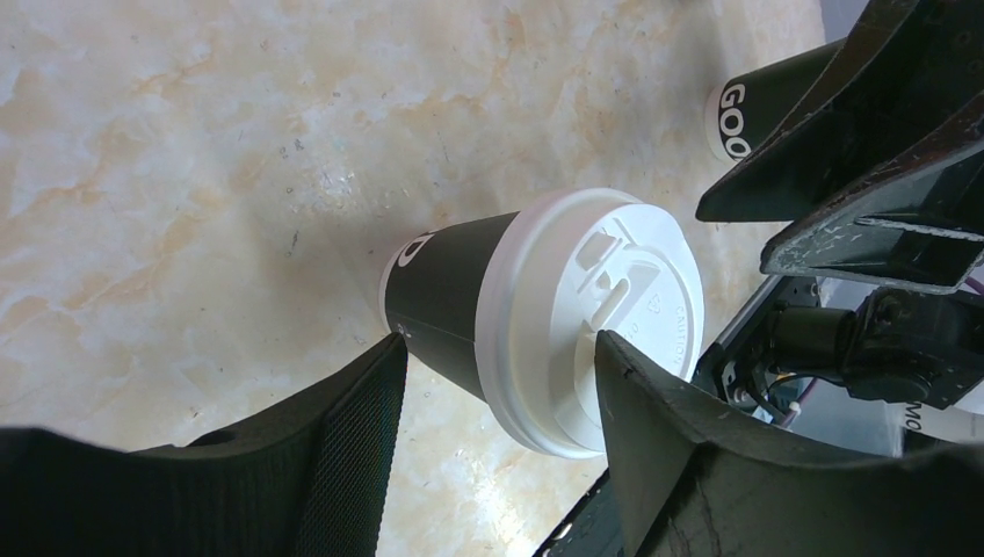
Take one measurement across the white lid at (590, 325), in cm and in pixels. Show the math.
True size ≈ 8.3 cm
Edges: (590, 189), (590, 456)
Apparent size = 456 - 189 = 267 px
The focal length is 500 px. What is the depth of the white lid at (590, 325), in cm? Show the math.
Depth = focal length * true size / apparent size = 500 * 8.3 / 267 = 15.5 cm
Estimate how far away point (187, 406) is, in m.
0.186
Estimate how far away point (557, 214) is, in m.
0.151
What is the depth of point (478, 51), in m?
0.259
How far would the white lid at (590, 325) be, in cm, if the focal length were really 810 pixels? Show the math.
Depth = focal length * true size / apparent size = 810 * 8.3 / 267 = 25.2 cm
